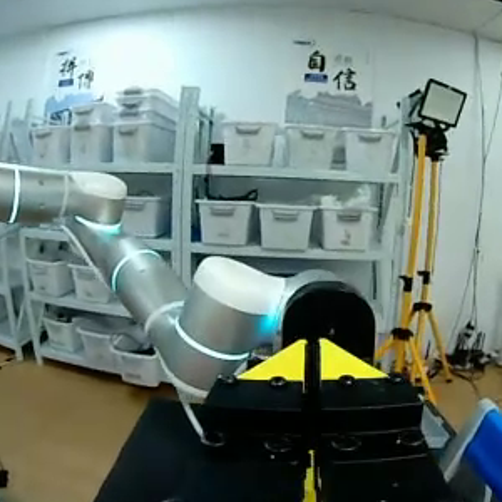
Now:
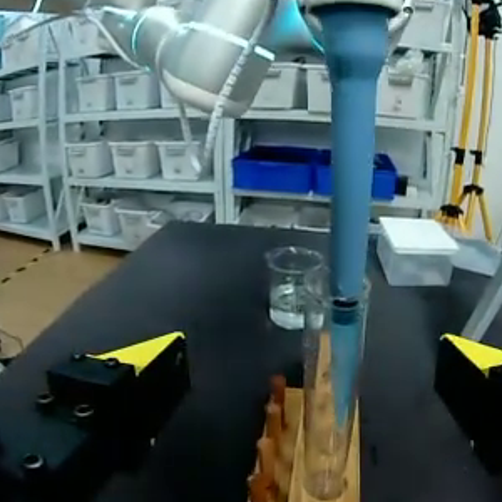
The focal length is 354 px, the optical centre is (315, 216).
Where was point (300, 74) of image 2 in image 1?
[253, 212]
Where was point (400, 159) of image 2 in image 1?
[351, 280]
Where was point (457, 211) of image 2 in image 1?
[407, 334]
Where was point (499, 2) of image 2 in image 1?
[445, 127]
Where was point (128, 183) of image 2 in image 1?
[88, 305]
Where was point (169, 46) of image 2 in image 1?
[159, 329]
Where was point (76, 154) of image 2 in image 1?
[37, 272]
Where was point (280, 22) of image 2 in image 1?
[256, 333]
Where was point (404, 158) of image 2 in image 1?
[354, 278]
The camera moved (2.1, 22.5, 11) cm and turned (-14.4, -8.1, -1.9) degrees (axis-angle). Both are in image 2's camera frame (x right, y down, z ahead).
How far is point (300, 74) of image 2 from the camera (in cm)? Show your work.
Match in image 1: (253, 212)
Lens distortion: too large to triangulate
Depth by eye ≈ 168.0 cm
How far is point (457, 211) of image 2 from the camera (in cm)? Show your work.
Match in image 1: (407, 334)
Lens distortion: too large to triangulate
Depth by eye ≈ 165.1 cm
